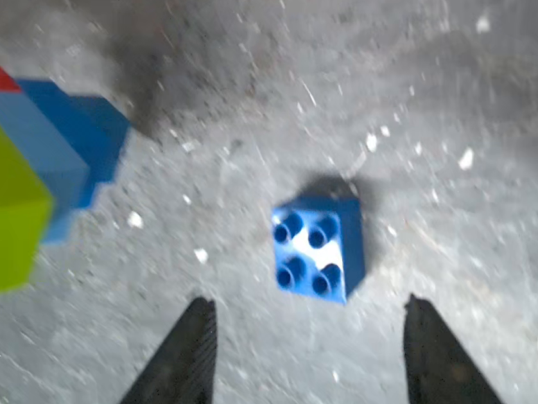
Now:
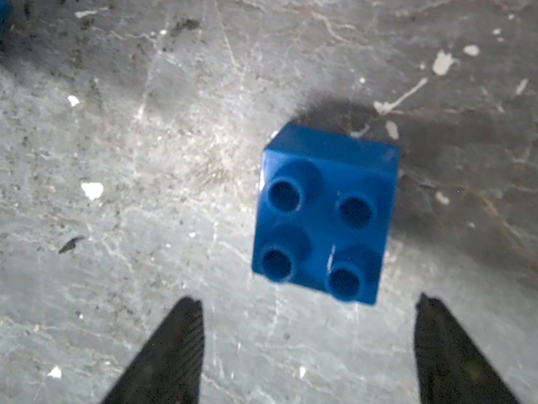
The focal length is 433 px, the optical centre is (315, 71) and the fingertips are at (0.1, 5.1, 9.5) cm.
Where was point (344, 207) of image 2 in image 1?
[310, 237]
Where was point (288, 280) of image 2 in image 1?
[309, 300]
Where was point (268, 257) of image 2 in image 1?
[280, 274]
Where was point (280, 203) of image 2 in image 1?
[279, 240]
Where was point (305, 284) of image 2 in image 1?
[321, 302]
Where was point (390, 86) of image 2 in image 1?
[346, 161]
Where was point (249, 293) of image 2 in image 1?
[294, 317]
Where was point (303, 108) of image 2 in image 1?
[302, 183]
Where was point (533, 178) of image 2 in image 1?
[442, 209]
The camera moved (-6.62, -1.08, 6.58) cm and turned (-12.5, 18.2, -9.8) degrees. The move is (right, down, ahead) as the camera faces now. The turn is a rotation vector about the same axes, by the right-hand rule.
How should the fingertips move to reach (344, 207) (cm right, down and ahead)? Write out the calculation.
In image 1: (310, 237)
Lens distortion: small
Corrected for the turn = (310, 237) rotated by (12.5, -18.2, 9.8) degrees = (151, 127)
Shift in x = 151 - 344 = -193 px
Pixels from centre = 151 - 315 = -164 px
Depth = (focal length × move right - pixels from centre × move ahead) / shift = (433 × (-6.62) - (-164) × 6.58) / (-193) = (-2866.46 - (-1079.12)) / (-193) = -1787.34 / (-193) = 9.3 cm
Right of the camera ≈ 0.6 cm
Down from the camera ≈ 2.7 cm
Offset = (right, down, depth) - fingertips = (0.6, 2.7, 9.3) - (0.1, 5.1, 9.5) = (0.5, -2.4, -0.2) cm
Would closing now pinch that exact spot? no
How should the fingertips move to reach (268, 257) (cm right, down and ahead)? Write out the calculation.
In image 1: (280, 274)
Lens distortion: small
Corrected for the turn = (280, 274) rotated by (12.5, -18.2, 9.8) degrees = (113, 160)
Shift in x = 113 - 268 = -155 px
Pixels from centre = 113 - 315 = -202 px
Depth = (focal length × move right - pixels from centre × move ahead) / shift = (433 × (-6.62) - (-202) × 6.58) / (-155) = (-2866.46 - (-1329.16)) / (-155) = -1537.3 / (-155) = 9.9 cm
Right of the camera ≈ -1.1 cm
Down from the camera ≈ 4.0 cm
Offset = (right, down, depth) - fingertips = (-1.1, 4.0, 9.9) - (0.1, 5.1, 9.5) = (-1.2, -1.1, 0.4) cm
Would closing now pinch that exact spot? maybe
